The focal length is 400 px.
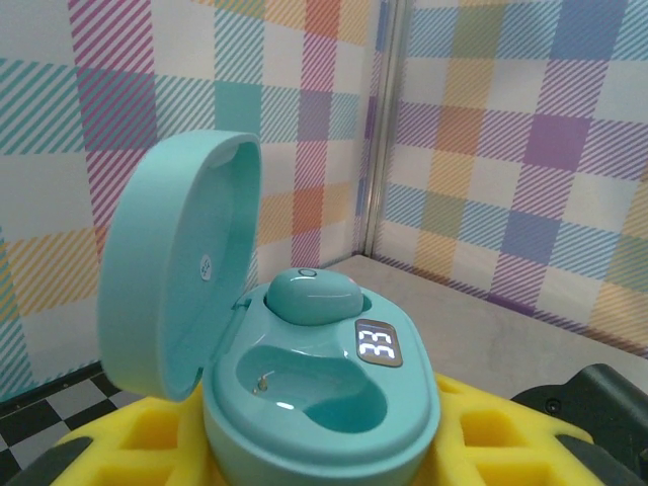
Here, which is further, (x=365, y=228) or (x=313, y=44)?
(x=365, y=228)

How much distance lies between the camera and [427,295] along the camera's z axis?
0.75 metres

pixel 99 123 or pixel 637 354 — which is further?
pixel 637 354

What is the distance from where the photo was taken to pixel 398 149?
88.2 centimetres

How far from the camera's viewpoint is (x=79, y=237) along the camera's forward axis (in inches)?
18.13

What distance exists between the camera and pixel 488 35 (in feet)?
2.36

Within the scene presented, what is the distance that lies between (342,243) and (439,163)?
0.891 ft

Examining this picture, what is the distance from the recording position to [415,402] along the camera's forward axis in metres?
0.06

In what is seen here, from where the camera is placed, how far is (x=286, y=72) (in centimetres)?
63.6

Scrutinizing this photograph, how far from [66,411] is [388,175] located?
2.437 feet

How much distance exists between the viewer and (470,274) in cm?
83.7

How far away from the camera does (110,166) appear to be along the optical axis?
0.47 m

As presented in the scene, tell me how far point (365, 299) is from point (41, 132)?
1.467 feet

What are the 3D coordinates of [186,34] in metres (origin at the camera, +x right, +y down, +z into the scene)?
(-0.165, -0.262, 0.494)

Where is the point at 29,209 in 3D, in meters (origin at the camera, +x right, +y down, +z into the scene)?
(-0.304, -0.037, 0.414)

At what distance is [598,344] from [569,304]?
11.0 centimetres

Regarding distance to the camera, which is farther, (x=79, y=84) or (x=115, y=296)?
(x=79, y=84)

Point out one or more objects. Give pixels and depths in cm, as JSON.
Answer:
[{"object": "open teal charging case", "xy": [322, 410], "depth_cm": 6.5}]
